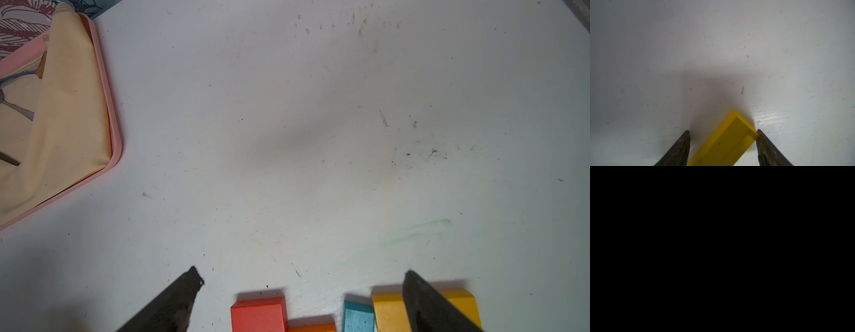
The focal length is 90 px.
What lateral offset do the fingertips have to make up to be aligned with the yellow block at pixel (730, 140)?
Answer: right: 0.7 cm
